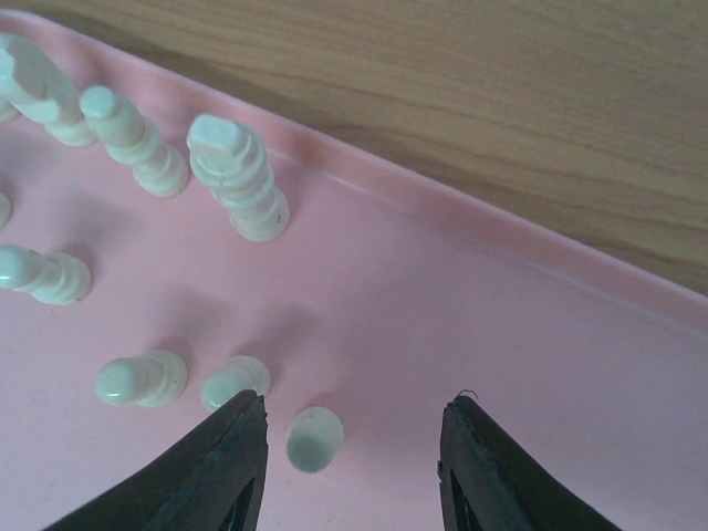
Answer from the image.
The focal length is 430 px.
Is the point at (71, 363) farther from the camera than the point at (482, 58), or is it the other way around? point at (482, 58)
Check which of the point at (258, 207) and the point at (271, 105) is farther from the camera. point at (271, 105)
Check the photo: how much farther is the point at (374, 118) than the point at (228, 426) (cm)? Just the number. 7.7
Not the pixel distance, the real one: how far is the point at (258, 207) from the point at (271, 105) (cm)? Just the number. 5.3
